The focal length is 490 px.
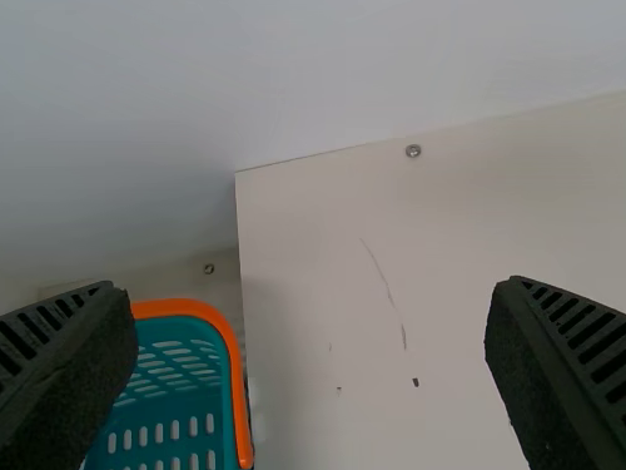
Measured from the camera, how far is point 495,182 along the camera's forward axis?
0.428m

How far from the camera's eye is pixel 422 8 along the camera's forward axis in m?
0.352

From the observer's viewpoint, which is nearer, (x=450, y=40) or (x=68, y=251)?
(x=450, y=40)

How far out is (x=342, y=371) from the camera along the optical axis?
378mm

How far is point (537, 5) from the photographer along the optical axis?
0.357 m

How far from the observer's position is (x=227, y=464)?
0.310 meters

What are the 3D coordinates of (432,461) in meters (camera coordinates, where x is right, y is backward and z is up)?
(0.085, -0.335, -0.161)

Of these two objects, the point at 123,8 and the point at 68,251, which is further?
the point at 68,251

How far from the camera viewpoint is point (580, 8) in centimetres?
36.1

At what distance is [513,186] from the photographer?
0.422m

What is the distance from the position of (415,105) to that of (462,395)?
0.249 m

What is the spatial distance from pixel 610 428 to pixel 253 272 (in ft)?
1.255

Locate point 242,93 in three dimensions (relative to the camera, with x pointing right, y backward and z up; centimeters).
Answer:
(-5.7, -40.6, 11.5)

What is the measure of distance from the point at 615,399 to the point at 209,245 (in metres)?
0.549

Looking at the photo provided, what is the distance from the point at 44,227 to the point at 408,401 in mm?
416

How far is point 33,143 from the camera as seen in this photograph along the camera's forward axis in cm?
43.1

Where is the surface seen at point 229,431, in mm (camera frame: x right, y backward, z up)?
(-54, -318, -128)

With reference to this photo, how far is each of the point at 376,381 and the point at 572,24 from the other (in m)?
0.319

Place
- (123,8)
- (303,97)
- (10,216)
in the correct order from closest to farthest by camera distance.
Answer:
1. (123,8)
2. (303,97)
3. (10,216)

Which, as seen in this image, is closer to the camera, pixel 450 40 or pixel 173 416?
pixel 450 40

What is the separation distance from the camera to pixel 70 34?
347 mm

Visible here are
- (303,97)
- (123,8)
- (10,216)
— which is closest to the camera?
(123,8)

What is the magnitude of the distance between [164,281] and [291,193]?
21.5cm
